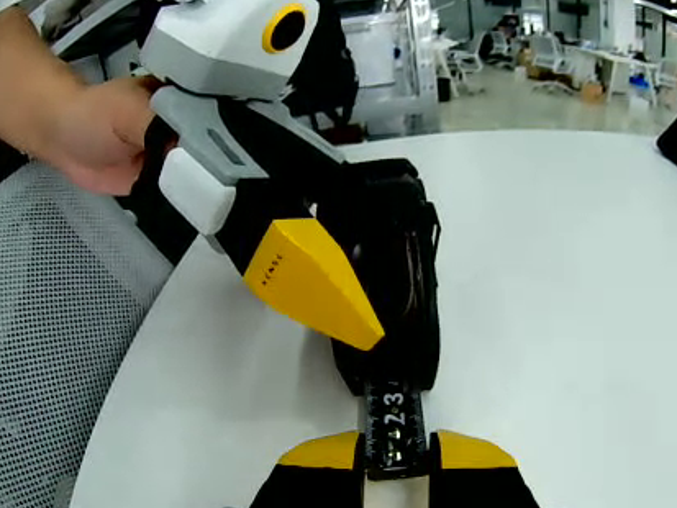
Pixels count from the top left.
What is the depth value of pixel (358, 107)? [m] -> 0.938 m.
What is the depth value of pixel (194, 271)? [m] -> 0.285 m.
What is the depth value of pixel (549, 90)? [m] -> 3.258 m.
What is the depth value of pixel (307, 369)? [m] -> 0.179 m.
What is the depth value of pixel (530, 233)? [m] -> 0.225 m.
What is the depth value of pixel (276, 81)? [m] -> 0.156 m.
